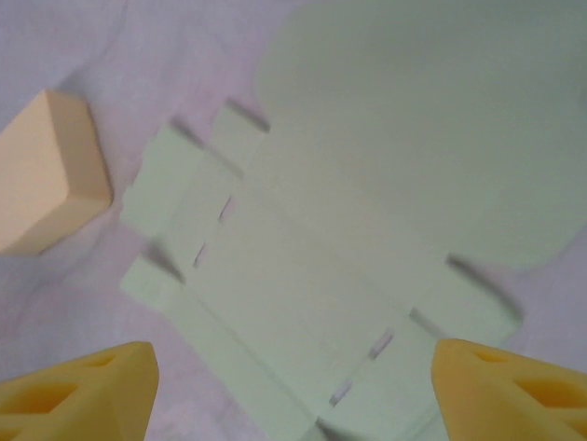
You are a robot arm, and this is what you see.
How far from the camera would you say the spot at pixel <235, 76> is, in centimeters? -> About 27.0 centimeters.
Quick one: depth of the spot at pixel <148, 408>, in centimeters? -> About 8.9 centimeters.
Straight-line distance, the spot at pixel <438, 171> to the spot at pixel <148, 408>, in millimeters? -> About 184 millimeters.
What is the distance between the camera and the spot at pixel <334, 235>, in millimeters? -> About 239 millimeters.
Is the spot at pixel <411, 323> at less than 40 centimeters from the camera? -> Yes.
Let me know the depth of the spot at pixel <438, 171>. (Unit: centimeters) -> About 20.9 centimeters.
